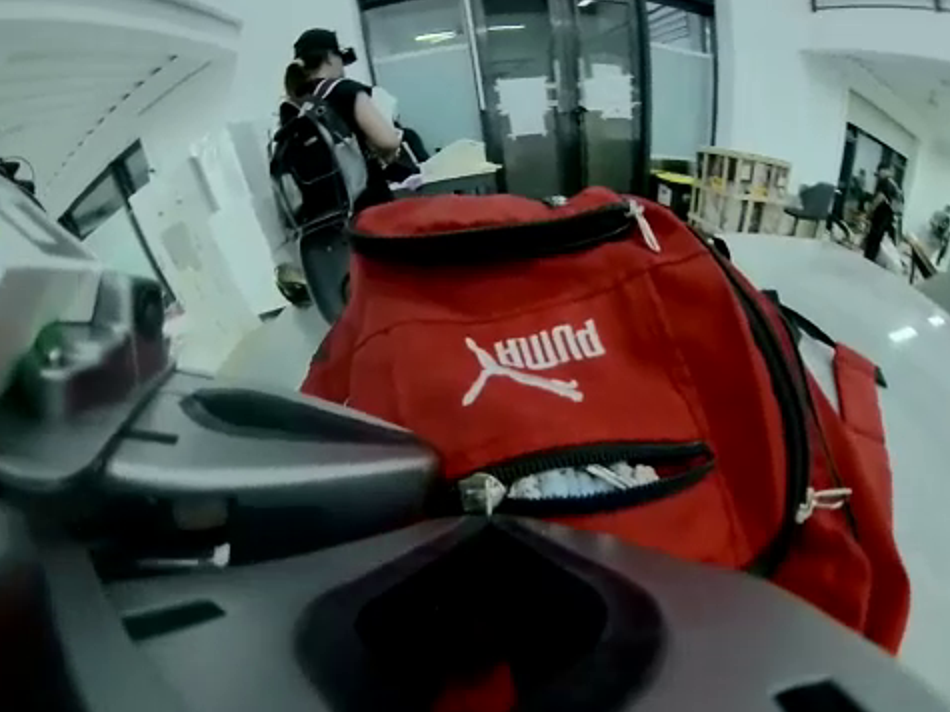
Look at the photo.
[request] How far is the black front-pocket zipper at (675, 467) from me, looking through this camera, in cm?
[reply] 12.2 centimetres
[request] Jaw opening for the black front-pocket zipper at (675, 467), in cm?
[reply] 2.6 centimetres
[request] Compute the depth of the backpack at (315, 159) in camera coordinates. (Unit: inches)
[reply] 31.8 inches
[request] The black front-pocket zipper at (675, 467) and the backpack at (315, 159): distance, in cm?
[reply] 121.3 centimetres
